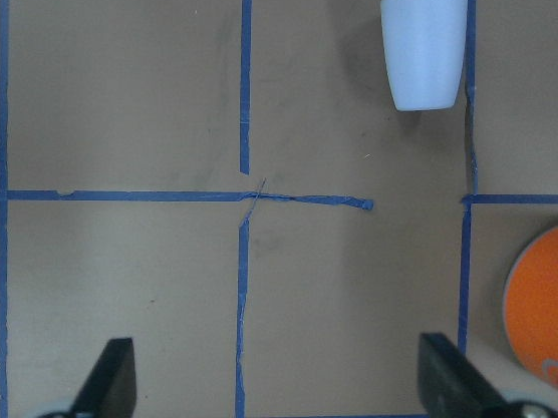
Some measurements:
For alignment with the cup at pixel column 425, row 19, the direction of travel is right.
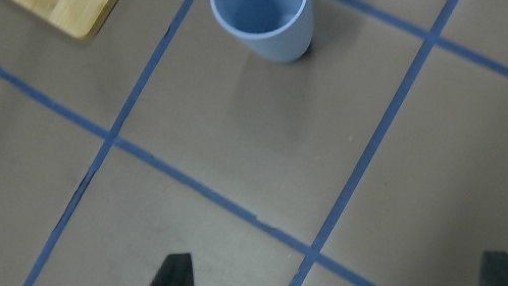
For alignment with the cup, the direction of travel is left.
